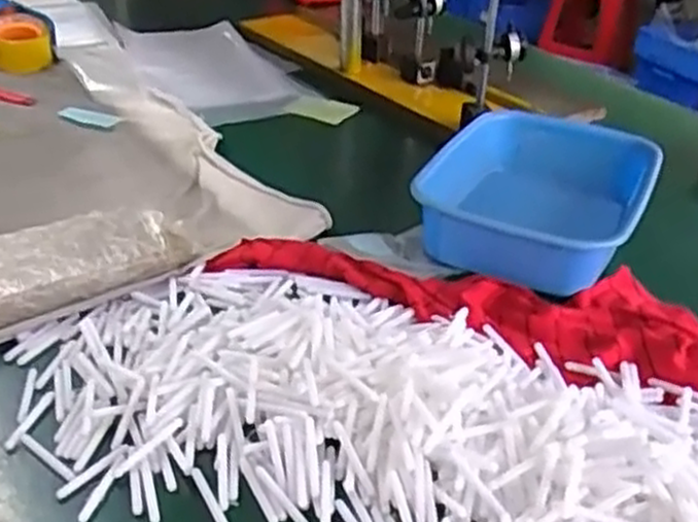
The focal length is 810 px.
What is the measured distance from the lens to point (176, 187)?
0.870 m

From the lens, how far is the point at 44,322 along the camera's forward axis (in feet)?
2.116

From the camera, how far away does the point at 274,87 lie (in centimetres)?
116.0

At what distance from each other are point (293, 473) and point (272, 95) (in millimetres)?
724

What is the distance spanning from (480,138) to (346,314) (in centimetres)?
32.6

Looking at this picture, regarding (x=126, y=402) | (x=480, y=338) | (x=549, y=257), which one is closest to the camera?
(x=126, y=402)

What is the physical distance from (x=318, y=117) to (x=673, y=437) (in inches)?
26.47

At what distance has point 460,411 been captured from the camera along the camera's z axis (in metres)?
0.560

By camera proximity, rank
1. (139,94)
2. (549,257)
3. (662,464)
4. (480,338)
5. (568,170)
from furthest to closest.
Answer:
(139,94), (568,170), (549,257), (480,338), (662,464)

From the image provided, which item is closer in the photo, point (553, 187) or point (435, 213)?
point (435, 213)

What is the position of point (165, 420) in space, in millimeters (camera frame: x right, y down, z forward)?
(-128, 111, 556)

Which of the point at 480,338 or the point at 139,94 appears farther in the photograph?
the point at 139,94

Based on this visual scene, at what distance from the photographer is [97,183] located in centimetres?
87.4

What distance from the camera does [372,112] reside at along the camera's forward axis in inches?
43.69

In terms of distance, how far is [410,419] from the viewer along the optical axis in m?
0.550

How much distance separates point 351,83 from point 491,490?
75.4 centimetres

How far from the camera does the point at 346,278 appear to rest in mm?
725

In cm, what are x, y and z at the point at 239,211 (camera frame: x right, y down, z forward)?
(-11.5, -5.2, 84.0)

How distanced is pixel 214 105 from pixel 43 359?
57.0 cm

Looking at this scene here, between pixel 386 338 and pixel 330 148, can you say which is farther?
pixel 330 148

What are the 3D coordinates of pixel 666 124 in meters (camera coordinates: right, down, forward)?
(0.405, -0.174, 1.055)

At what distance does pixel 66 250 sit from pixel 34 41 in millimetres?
569

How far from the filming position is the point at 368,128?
1.121 meters
